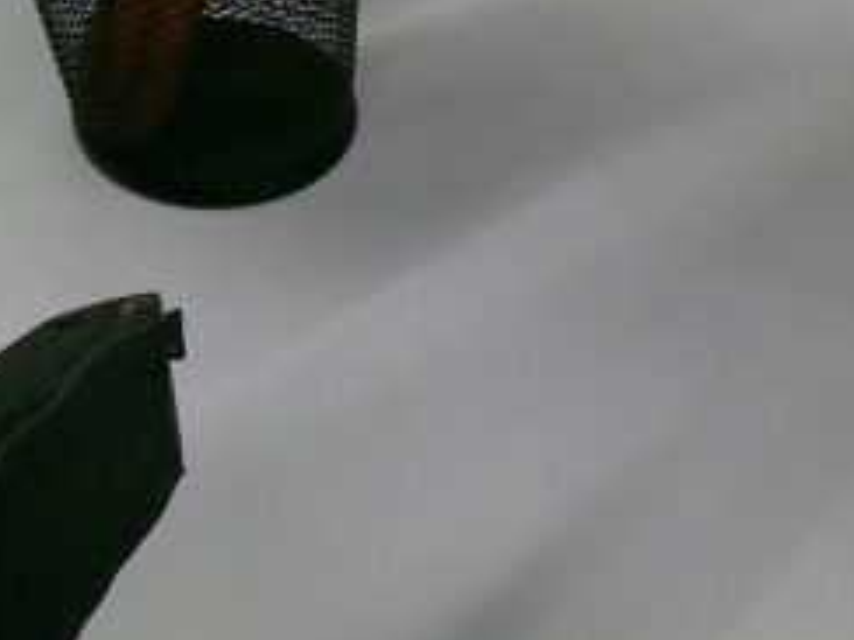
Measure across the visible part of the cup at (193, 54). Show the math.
True span: about 7.6 cm
Edge pixels: (54, 54), (355, 54)
Apparent span = 355 - 54 = 301 px
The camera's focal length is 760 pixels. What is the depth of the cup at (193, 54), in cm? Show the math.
Distance = focal length * true span / apparent span = 760 * 7.6 / 301 = 19.2 cm
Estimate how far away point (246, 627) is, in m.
0.153
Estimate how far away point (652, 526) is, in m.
0.181
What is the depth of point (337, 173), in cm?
23.1
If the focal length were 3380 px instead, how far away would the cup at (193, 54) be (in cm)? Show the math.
Distance = focal length * true span / apparent span = 3380 * 7.6 / 301 = 85.3 cm
